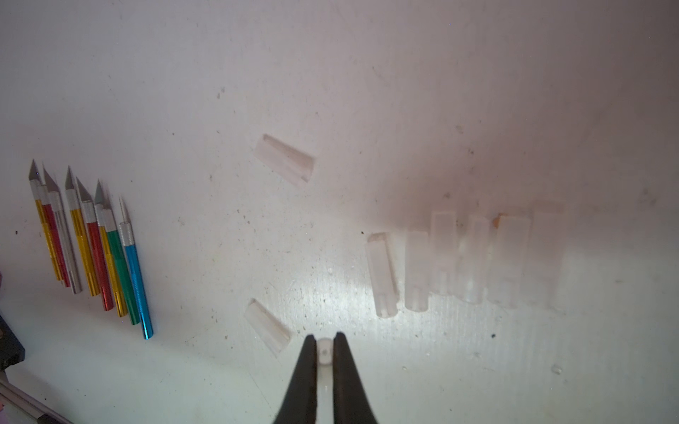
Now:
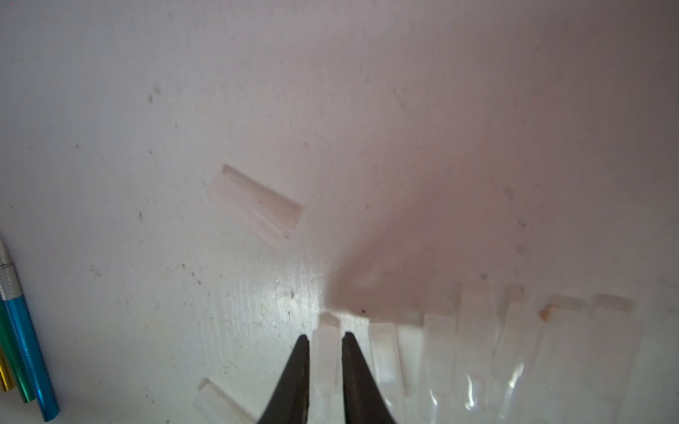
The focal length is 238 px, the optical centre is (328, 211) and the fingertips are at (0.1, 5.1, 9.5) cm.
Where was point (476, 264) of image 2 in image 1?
[440, 186]
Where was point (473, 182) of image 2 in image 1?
[432, 125]
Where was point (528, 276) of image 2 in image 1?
[480, 191]
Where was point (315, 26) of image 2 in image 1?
[319, 33]
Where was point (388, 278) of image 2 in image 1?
[377, 205]
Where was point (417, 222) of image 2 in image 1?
[395, 160]
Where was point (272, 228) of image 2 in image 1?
[296, 176]
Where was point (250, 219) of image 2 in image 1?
[282, 171]
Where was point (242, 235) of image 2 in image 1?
[276, 183]
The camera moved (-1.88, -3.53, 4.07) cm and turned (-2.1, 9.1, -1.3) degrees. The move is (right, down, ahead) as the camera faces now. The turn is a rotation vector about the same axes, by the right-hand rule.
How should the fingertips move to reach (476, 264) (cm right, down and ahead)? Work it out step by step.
In image 1: (440, 186)
Lens distortion: small
Without the rotation = (440, 186) rotated by (2.1, -9.1, 1.3) degrees = (398, 181)
Disparity in y = 181 − 264 = -83 px
Pixels from centre = 181 − 211 = -30 px
Depth = (focal length × move down − pixels from centre × move ahead) / disparity = (238 × (-3.53) − (-30) × 4.07) / (-83) = (-840.14 − (-122.1)) / (-83) = -718.04 / (-83) = 8.7 cm
Right of the camera = (x − centre x) × depth / focal length = (476 − 328) × 8.7 / 238 = 5.4 cm
Down from the camera = (y − centre y) × depth / focal length = (264 − 211) × 8.7 / 238 = 1.9 cm
From the fingertips = (right, down, depth) − fingertips = (5.4, 1.9, 8.7) − (0.1, 5.1, 9.5) = (5.3, -3.2, -0.8) cm
Between the fingers? no
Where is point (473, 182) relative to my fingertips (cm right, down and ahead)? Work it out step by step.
In image 1: (432, 125)
Lens distortion: small
Without the rotation = (432, 125) rotated by (2.1, -9.1, 1.3) degrees = (393, 122)
Disparity in x = 393 − 473 = -80 px
Pixels from centre = 393 − 328 = 65 px
Depth = (focal length × move right − pixels from centre × move ahead) / disparity = (238 × (-1.88) − 65 × 4.07) / (-80) = (-447.44 − 264.55) / (-80) = -711.99 / (-80) = 8.9 cm
Right of the camera = (x − centre x) × depth / focal length = (473 − 328) × 8.9 / 238 = 5.4 cm
Down from the camera = (y − centre y) × depth / focal length = (182 − 211) × 8.9 / 238 = -1.1 cm
From the fingertips = (right, down, depth) − fingertips = (5.4, -1.1, 8.9) − (0.1, 5.1, 9.5) = (5.3, -6.2, -0.6) cm
Between the fingers? no
